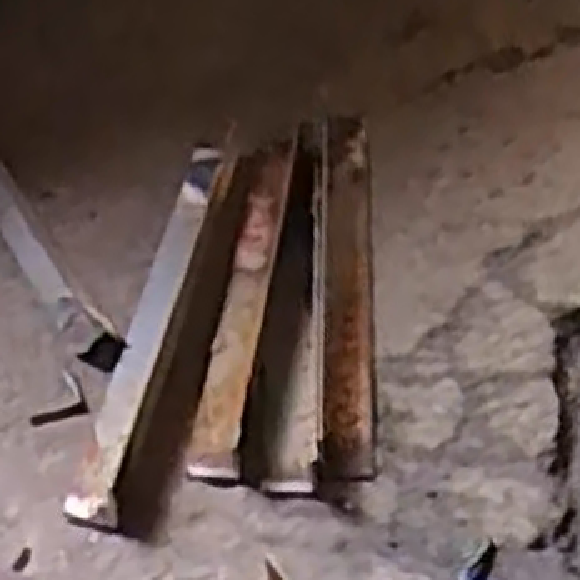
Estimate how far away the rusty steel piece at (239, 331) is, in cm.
97.8
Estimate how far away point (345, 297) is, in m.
0.980
